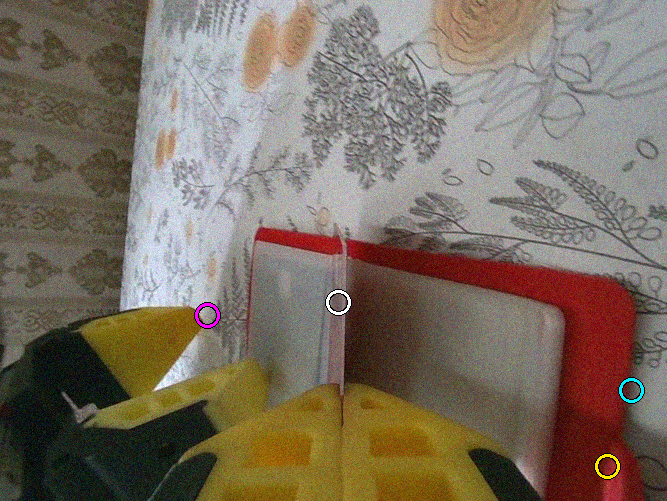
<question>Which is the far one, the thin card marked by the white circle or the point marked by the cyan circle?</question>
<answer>thin card marked by the white circle</answer>
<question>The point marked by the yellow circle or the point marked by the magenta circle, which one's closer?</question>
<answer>point marked by the yellow circle</answer>
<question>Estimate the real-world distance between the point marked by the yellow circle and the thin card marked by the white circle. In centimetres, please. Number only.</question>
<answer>7.8</answer>
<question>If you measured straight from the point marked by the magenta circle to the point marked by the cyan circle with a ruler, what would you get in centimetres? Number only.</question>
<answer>23.3</answer>
